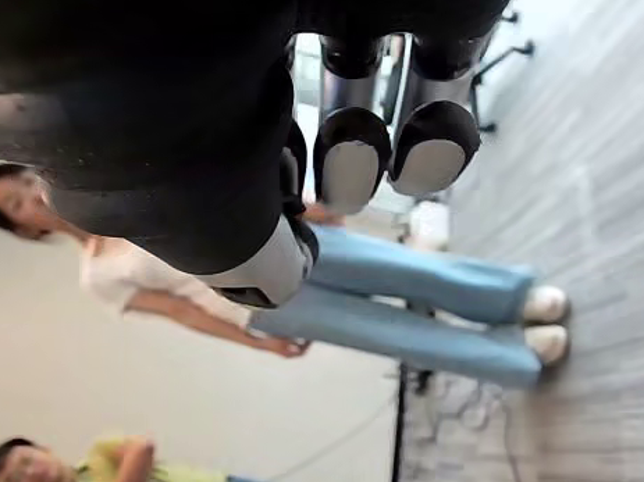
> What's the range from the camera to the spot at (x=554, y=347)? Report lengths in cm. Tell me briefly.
Looks like 111.1 cm.
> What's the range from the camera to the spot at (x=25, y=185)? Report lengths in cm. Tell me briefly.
Looks like 84.1 cm.
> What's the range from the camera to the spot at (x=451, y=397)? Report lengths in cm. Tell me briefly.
Looks like 162.3 cm.
